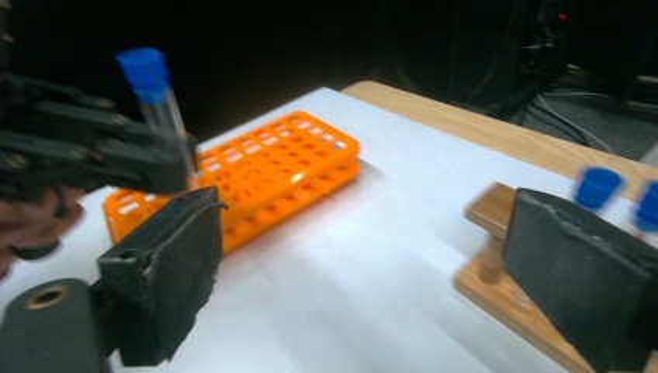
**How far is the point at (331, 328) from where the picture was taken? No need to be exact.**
249 mm

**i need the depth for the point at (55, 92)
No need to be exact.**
196 mm

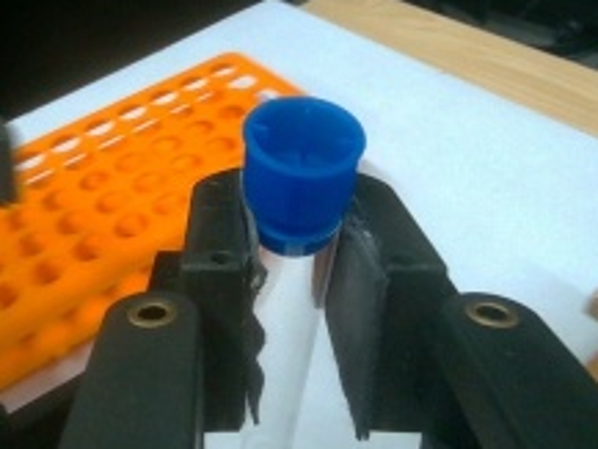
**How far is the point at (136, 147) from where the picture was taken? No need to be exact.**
329 mm

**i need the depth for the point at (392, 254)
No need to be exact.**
75 mm

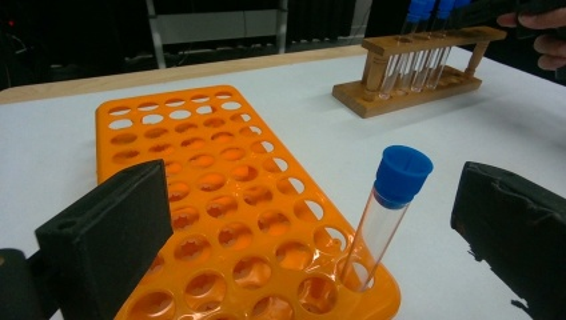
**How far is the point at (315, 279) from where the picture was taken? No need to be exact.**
139 mm

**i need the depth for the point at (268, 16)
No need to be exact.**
1782 mm

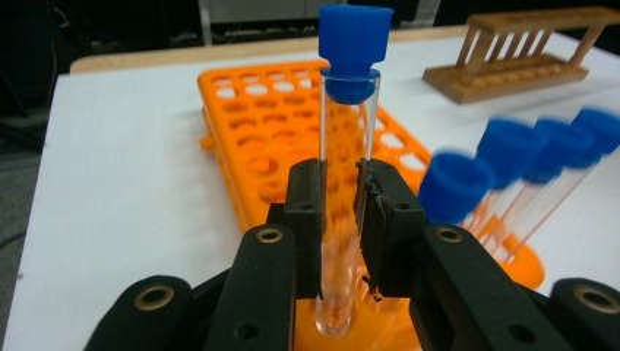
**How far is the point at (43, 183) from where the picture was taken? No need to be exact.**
222 mm

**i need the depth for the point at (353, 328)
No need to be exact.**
104 mm

